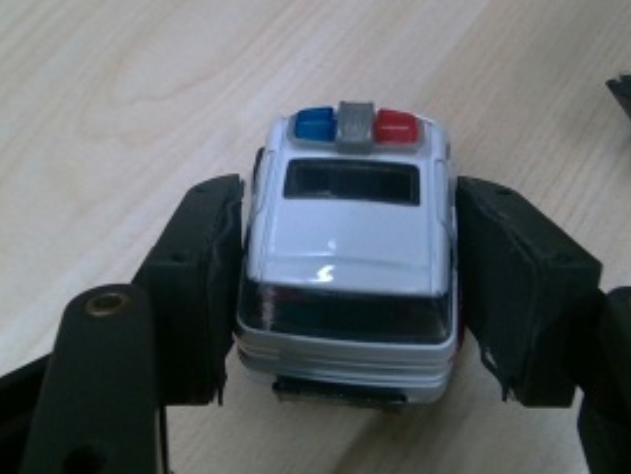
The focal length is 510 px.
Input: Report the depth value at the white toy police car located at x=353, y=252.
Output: 3in
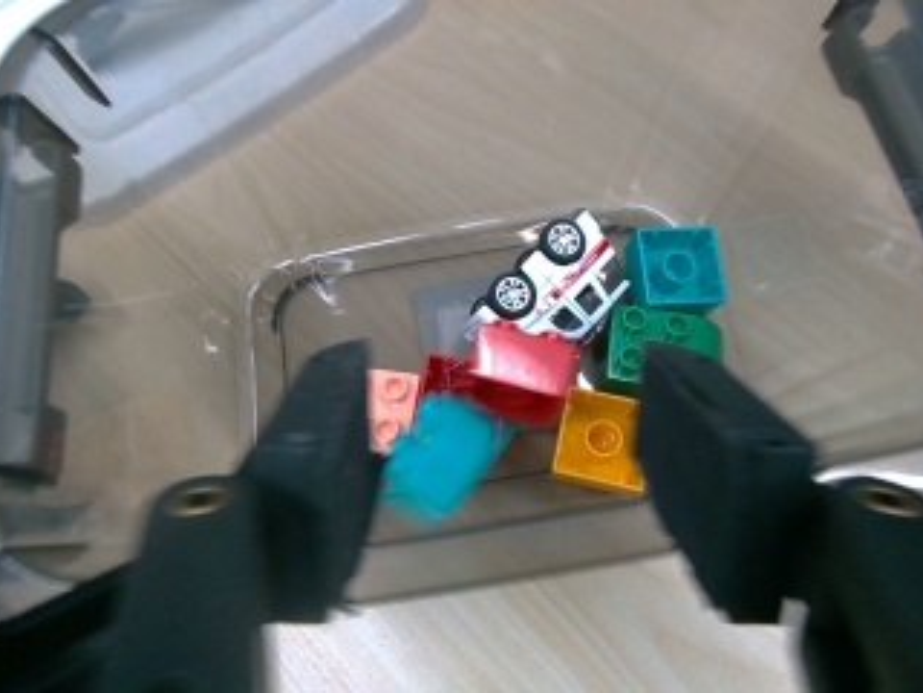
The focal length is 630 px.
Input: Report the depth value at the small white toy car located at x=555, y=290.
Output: 9in
